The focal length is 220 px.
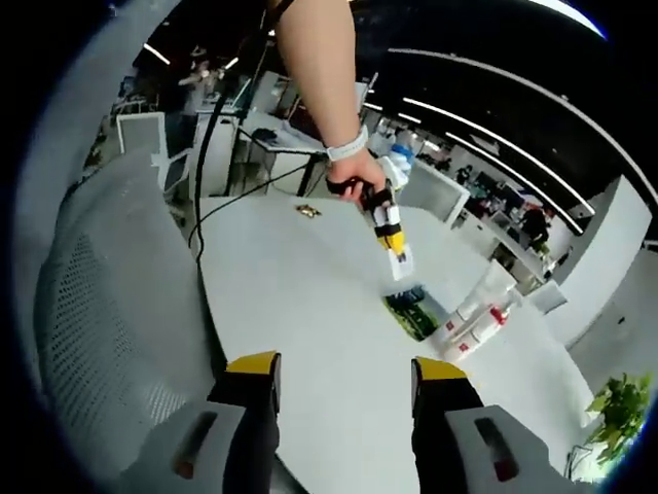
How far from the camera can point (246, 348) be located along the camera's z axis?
0.24 m

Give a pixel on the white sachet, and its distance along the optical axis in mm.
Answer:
[399, 266], 399 mm

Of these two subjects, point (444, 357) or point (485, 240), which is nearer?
point (444, 357)

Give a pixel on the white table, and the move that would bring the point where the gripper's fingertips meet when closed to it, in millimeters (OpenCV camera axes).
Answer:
[308, 309], offset (-64, 25, 203)

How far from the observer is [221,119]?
125.7 cm

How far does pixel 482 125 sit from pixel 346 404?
208.96 inches

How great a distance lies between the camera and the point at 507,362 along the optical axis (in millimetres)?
384

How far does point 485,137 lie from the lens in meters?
3.66

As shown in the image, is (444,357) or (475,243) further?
(475,243)

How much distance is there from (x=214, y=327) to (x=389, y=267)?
1.318ft

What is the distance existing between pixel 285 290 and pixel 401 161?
30.5 cm

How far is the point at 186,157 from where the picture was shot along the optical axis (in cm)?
118.2

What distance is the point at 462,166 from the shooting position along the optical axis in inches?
176.89

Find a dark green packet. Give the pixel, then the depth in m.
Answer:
(416, 311), 0.414 m

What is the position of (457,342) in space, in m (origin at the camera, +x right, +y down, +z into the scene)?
(0.198, 0.147, 0.320)

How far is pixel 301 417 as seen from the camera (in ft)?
0.64

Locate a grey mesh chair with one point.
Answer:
[98,300]

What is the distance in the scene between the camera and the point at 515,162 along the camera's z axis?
11.563 feet

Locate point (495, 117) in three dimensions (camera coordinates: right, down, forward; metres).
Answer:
(2.949, -2.710, 2.784)

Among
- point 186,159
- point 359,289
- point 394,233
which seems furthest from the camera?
point 186,159

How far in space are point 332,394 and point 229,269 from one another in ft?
0.82
